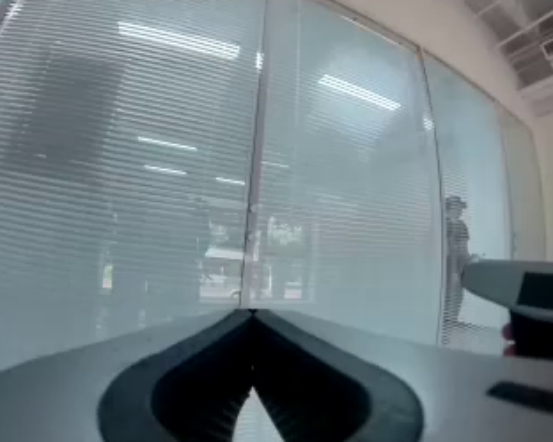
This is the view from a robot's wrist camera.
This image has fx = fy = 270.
(1) Check whether point (105,251) lies at a greater depth than point (362,283).
Solution: No
(2) how about point (486,116), is it farther than 100 centimetres from the camera
Solution: Yes
(3) What's the depth of point (110,332) in this frame, in cm? Roughly is fine. Write numbers in words.
Solution: Seventy-eight centimetres
(4) Can you tell if point (491,201) is more than 400 centimetres away from the camera?
Solution: No
(5) How distant is point (486,116) from point (87,286), in cm? Roughly is fine. Write numbers in words.
Solution: Two hundred ninety-five centimetres
